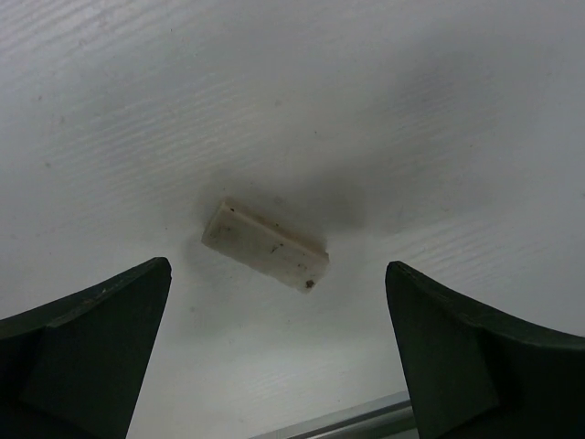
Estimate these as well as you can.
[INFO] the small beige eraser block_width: 0.022m
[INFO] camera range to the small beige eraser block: 0.149m
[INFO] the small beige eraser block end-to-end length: 0.055m
